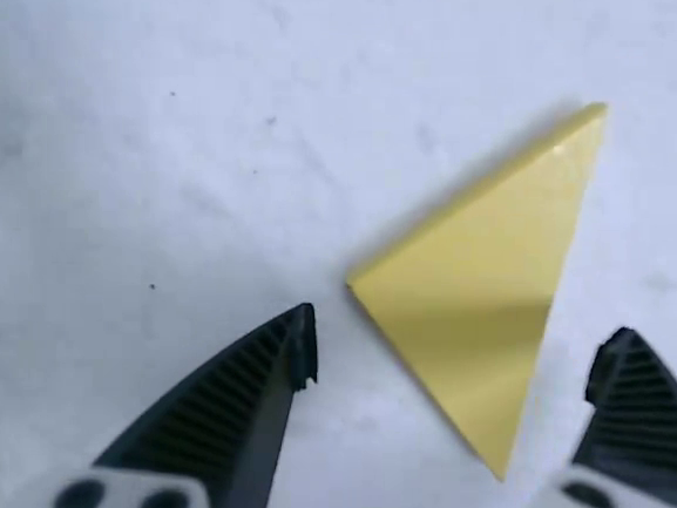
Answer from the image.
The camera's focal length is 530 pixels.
As for the point at [122, 109] and the point at [535, 446], the farther away is the point at [535, 446].
From the viewpoint of this photo, the point at [295, 90] is 12.4 centimeters away.
Comparing the point at [272, 434] with the point at [51, 336], the object at greater depth is the point at [51, 336].
The distance between the lens and the point at [170, 278] is 13.7 centimeters.
The camera is separated from the point at [366, 110] by 12.6 centimeters.
